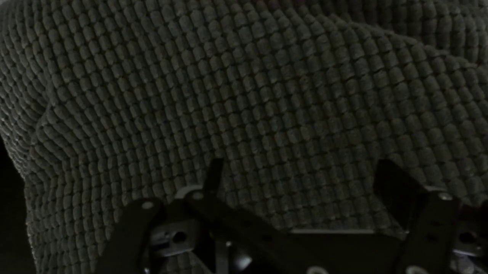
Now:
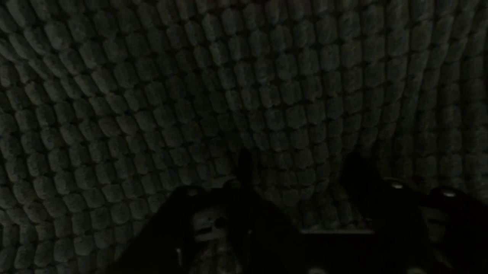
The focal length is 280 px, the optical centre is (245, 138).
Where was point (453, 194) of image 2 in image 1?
on the gripper
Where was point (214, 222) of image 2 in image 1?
on the gripper
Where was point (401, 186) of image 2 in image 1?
on the gripper
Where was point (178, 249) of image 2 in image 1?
on the gripper
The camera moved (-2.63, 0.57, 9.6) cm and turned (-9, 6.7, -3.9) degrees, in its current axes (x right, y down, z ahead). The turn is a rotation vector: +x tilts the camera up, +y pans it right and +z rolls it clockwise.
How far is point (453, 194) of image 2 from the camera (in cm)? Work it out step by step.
In image 1: it moves with the camera, so can't triangulate
Depth by eye: about 11.4 cm
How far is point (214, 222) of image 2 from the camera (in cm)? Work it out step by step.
In image 1: it moves with the camera, so can't triangulate
Depth by eye: about 11.6 cm
